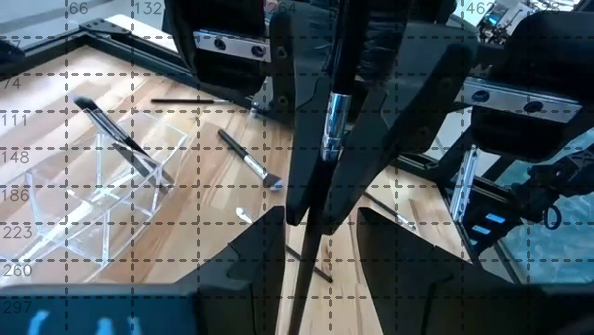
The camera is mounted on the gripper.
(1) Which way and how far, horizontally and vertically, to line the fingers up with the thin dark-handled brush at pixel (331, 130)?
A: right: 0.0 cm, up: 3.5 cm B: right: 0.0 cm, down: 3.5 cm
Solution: A: right: 0.0 cm, up: 3.5 cm
